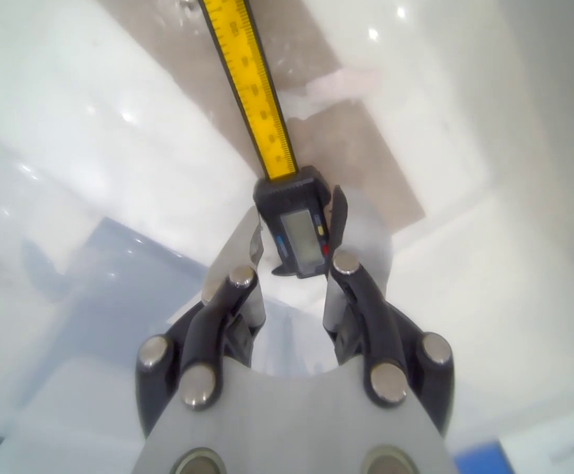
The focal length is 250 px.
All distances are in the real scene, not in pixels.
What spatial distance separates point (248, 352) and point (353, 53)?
11.9 centimetres

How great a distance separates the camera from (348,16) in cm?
8.6

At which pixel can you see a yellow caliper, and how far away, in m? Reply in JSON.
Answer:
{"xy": [265, 119], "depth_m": 0.099}

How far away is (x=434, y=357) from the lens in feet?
0.22

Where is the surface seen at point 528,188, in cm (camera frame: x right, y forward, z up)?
(14.4, 13.7, 2.8)

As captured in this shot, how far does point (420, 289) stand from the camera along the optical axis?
0.646ft

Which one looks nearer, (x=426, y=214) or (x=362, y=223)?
(x=362, y=223)

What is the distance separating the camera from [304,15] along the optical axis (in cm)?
8.6

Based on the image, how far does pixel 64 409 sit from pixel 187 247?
31.0cm

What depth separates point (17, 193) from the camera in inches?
4.79

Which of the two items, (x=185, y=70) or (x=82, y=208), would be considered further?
(x=82, y=208)

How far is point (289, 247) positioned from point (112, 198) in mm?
100

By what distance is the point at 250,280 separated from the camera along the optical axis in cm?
8.8

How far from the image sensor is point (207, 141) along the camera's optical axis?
0.12 m

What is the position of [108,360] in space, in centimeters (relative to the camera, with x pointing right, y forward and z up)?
(-14.8, 21.7, -10.2)

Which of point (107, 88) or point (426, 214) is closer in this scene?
point (107, 88)

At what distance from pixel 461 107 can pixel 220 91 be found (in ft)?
0.36

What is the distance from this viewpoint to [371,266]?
0.09 m
